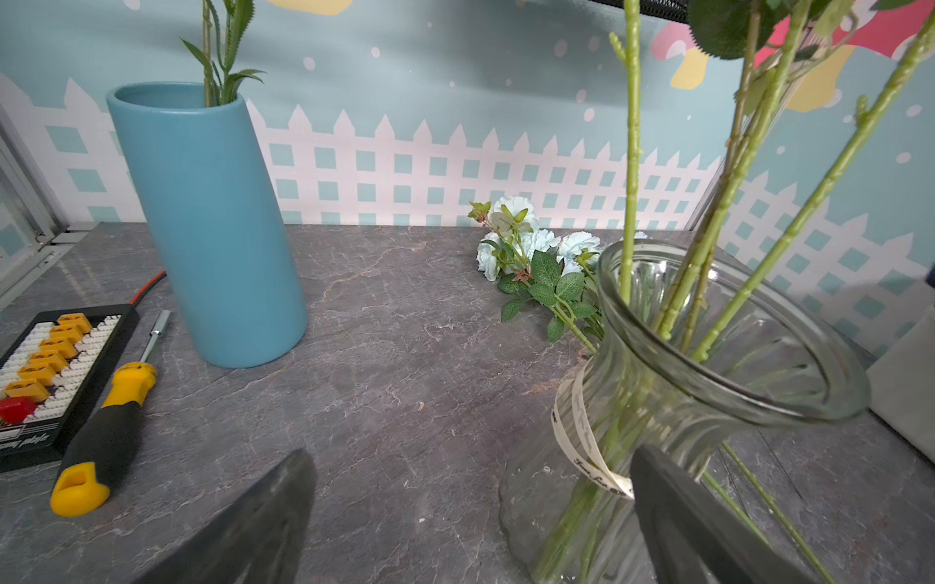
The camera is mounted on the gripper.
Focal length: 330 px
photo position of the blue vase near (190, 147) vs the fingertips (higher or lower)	higher
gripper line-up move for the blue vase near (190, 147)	left: 18 cm, up: 7 cm
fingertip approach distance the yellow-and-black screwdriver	9 cm
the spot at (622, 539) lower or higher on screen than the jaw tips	lower
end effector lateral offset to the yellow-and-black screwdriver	left: 25 cm
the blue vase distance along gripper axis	16 cm
